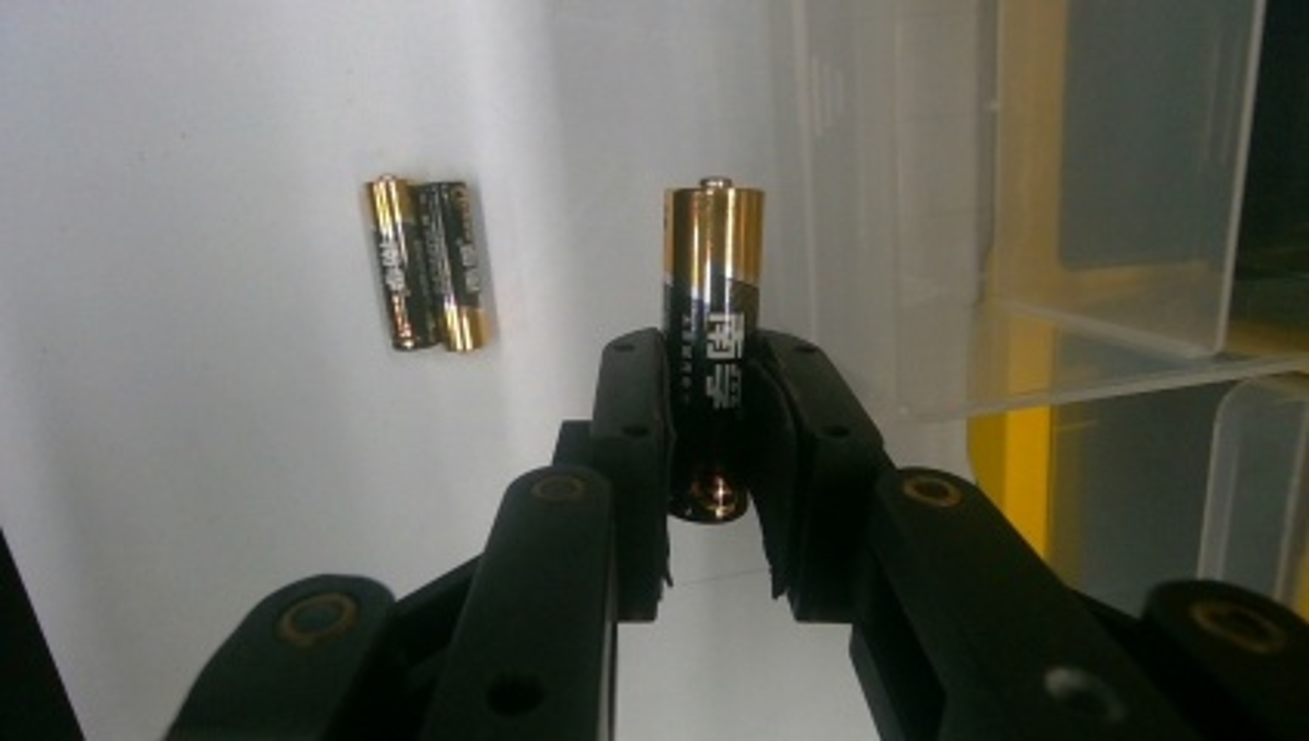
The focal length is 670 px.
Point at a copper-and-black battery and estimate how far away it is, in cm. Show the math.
Location: (723, 211)
Edges: (668, 350), (745, 350)
Span in pixels = 745 - 668 = 77 px
True span: about 1.1 cm
Depth = focal length * true span / span in pixels = 670 * 1.1 / 77 = 9.6 cm
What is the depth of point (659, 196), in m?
0.209
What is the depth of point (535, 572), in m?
0.059
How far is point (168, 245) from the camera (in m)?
0.193
